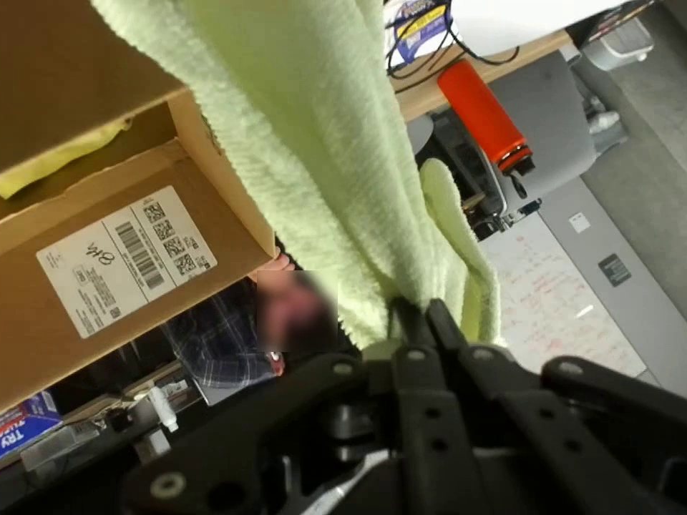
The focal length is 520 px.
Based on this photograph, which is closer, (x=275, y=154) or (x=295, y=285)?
(x=275, y=154)

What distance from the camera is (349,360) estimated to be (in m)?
0.124

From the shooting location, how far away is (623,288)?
3055 millimetres

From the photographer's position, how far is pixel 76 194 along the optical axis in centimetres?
52.5

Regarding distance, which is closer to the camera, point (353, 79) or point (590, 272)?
point (353, 79)

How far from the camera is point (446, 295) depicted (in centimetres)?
17.7

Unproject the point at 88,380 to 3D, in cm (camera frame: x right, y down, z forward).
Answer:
(-112.1, 54.0, 226.3)

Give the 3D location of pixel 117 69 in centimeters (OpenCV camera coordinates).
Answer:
(-9.1, -7.5, 20.8)

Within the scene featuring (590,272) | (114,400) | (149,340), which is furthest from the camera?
(590,272)

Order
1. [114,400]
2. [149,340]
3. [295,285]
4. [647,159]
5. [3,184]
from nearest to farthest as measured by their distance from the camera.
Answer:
[3,184] < [295,285] < [114,400] < [149,340] < [647,159]

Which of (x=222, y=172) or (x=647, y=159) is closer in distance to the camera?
(x=222, y=172)

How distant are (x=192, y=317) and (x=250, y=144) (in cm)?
106.1

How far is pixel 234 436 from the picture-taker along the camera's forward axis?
96 millimetres

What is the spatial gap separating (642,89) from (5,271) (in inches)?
113.16

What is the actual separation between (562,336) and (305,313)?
92.27 inches

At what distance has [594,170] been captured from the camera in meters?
3.084

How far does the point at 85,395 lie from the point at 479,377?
240.9 centimetres

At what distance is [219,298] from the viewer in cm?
116.6

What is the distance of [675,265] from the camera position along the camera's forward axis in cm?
293.2

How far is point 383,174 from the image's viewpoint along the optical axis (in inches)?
5.85

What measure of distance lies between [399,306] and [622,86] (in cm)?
290.6

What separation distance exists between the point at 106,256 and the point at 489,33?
654mm

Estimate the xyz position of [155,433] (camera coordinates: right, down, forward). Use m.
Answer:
(-0.899, 0.841, 2.473)
